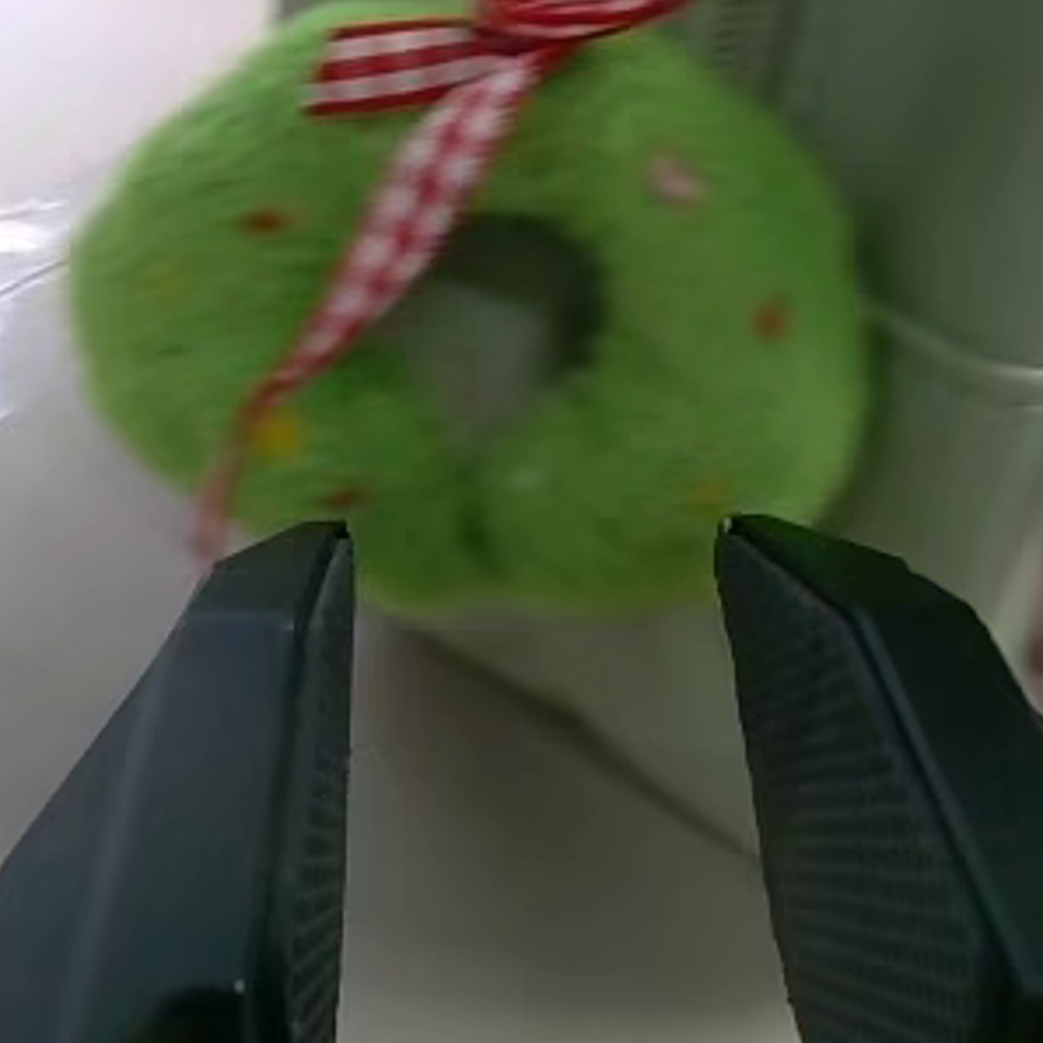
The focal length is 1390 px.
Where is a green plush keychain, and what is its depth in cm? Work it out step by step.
Location: (253, 250)
Endpoints: (88, 377), (847, 245)
Size in pixels = √((847 − 88)² + (377 − 245)²) = 770 px
Real size ≈ 7.2 cm
Depth = focal length × real size / size in pixels = 1390 × 7.2 / 770 = 13.0 cm
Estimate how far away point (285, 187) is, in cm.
12.4
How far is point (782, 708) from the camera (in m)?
0.084
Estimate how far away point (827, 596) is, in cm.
8.0
